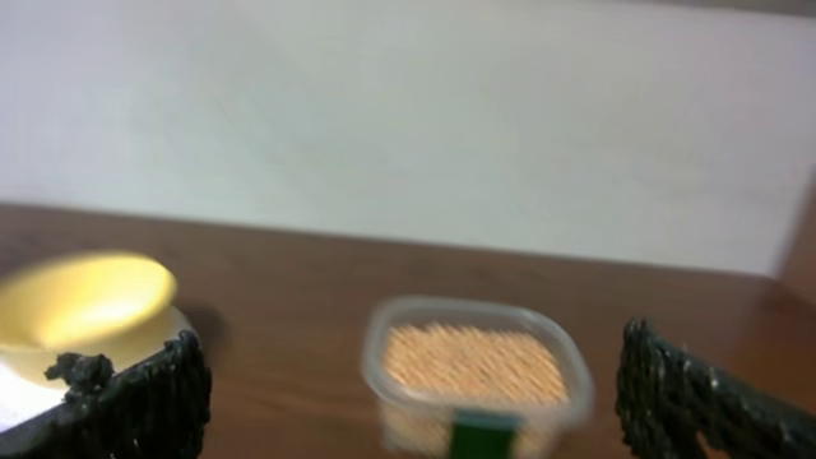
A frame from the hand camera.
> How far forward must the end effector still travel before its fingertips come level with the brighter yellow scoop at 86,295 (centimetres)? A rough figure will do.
22
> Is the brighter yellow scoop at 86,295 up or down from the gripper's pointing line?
down
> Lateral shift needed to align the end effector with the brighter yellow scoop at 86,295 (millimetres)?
left 270
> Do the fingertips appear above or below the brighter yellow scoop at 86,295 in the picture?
below
